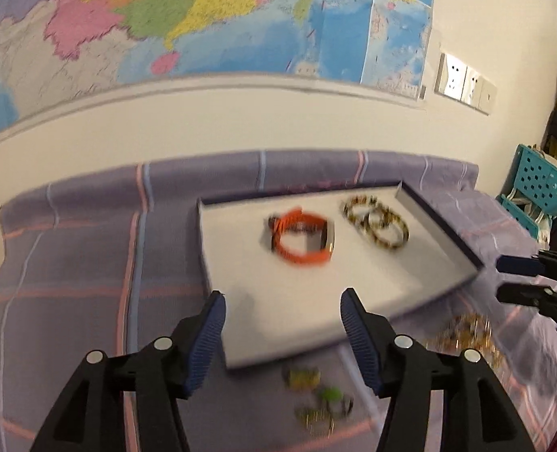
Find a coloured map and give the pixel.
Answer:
(200, 23)

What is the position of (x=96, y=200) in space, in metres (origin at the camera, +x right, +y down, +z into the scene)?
(-0.257, -0.038, 0.280)

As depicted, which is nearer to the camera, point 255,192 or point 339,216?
point 255,192

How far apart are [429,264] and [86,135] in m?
0.475

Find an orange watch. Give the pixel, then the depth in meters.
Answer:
(303,236), 0.270 meters

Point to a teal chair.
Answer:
(535,185)

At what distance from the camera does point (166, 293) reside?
0.200m

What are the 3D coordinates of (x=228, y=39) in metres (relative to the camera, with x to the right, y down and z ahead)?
(-0.062, -0.230, 0.237)

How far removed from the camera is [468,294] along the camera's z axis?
0.722 feet

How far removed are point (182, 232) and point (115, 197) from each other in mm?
133

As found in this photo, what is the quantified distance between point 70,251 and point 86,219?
0.067 m

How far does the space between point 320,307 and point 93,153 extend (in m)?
0.350

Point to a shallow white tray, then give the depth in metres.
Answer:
(240, 261), 0.236 metres

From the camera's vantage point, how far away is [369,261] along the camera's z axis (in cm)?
25.0

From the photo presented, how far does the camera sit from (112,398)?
0.049m

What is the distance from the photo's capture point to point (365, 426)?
124 millimetres

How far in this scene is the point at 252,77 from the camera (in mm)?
279

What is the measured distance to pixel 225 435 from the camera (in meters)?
0.116

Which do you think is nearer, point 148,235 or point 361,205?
point 148,235

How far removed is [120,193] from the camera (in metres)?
0.290
